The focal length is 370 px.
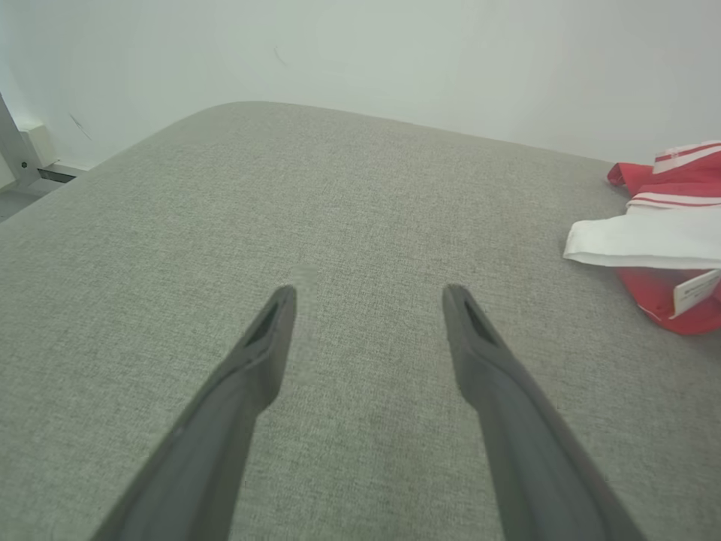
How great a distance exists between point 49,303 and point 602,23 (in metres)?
0.684

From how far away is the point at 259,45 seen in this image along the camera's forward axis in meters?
0.597

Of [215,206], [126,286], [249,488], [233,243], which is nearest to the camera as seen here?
[249,488]

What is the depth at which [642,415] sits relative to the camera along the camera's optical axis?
0.163m

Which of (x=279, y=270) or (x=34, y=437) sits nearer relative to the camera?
(x=34, y=437)

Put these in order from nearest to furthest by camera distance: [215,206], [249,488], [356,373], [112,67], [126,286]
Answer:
[249,488] < [356,373] < [126,286] < [215,206] < [112,67]

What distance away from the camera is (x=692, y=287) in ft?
0.575

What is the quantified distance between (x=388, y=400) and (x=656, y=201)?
0.863 ft

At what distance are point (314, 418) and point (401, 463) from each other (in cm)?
4.2

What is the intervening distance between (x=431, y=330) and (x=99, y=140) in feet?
2.893

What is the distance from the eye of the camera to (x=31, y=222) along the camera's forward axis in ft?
0.802

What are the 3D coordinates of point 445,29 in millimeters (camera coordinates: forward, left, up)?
(533, -125, 353)

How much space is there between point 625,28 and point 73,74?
3.098 ft

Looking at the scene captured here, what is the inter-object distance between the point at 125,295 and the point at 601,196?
367 mm

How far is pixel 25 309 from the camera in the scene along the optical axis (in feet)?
0.616

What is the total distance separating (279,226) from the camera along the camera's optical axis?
24.3 cm

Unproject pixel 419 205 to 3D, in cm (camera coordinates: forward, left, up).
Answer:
(27.1, -4.4, 4.8)

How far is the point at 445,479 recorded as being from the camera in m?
0.144

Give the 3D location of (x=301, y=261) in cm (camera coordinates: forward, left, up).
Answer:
(22.0, 3.5, 0.5)

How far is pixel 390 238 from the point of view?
24.0 centimetres

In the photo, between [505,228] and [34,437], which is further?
[505,228]

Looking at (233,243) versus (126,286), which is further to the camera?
(233,243)

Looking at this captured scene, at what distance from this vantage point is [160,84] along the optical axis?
66.7cm
